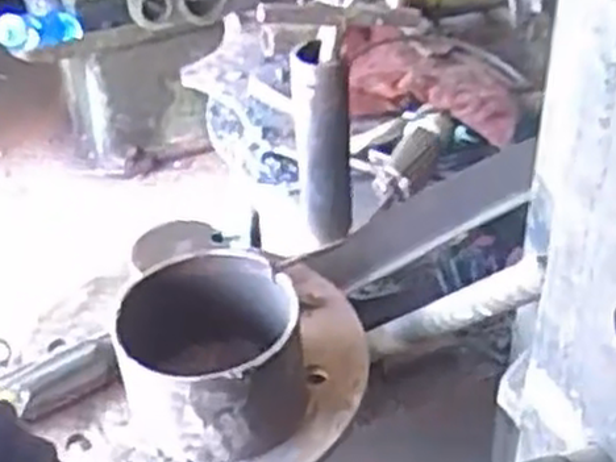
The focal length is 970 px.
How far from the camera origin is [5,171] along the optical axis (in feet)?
7.908

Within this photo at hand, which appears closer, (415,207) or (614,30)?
(614,30)

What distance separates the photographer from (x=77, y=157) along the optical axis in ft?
7.983

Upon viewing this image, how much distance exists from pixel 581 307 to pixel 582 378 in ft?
0.128

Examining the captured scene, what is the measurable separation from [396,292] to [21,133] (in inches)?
81.32

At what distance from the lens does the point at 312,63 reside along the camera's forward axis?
0.678 metres

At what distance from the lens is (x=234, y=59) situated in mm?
1031

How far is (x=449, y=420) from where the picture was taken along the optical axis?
0.728 meters

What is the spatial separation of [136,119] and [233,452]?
1849mm

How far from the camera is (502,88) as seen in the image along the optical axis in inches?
35.94

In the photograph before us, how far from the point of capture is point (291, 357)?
56.3 cm

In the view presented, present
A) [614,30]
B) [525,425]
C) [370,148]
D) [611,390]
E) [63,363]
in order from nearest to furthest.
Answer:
[614,30] → [611,390] → [525,425] → [63,363] → [370,148]

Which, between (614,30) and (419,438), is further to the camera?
(419,438)

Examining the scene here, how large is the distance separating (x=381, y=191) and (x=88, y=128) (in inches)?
66.45

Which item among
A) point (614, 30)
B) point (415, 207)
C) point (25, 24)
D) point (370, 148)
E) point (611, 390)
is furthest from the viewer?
point (25, 24)

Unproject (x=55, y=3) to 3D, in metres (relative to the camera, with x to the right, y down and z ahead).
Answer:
(-0.578, -0.522, 2.202)

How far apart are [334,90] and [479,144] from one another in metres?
0.259

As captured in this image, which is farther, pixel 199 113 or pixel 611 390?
pixel 199 113

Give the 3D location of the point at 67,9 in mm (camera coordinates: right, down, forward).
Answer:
(-542, -498, 2167)

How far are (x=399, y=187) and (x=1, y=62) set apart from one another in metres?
2.118

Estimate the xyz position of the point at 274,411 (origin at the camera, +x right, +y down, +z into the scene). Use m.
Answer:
(-0.020, 0.108, 0.575)

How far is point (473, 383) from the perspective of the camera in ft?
2.443

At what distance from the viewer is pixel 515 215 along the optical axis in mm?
784
